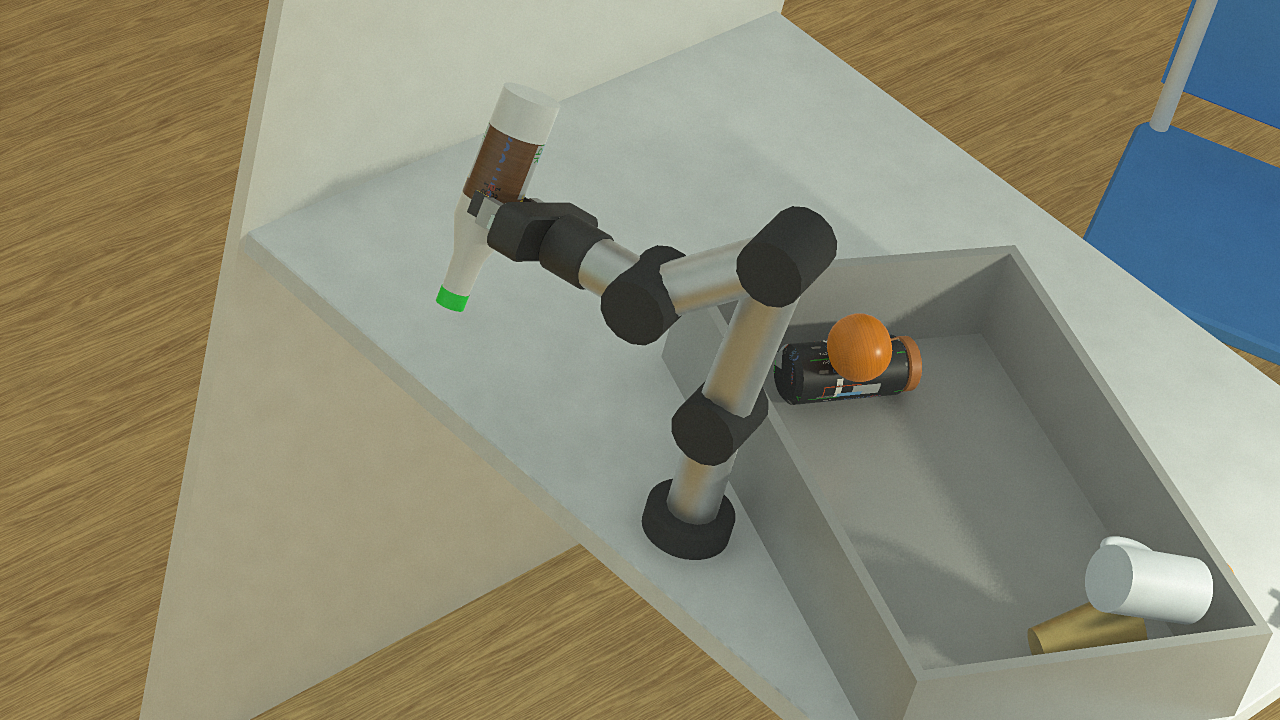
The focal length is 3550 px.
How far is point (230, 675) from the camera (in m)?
4.377
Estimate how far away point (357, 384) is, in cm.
418.2
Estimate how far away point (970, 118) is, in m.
5.838
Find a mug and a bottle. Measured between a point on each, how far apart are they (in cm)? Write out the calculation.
Mug: pixel (1147, 582), depth ≈ 346.2 cm
Bottle: pixel (497, 180), depth ≈ 348.8 cm
Offset across the image ≈ 74.7 cm
Depth offset = 348.8 - 346.2 = 2.6 cm
Straight-line distance = sqrt(offset across the image^2 + depth offset^2) = sqrt(74.7^2 + 2.6^2) = 74.7 cm
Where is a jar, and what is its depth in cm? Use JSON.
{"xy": [823, 383], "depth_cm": 376.6}
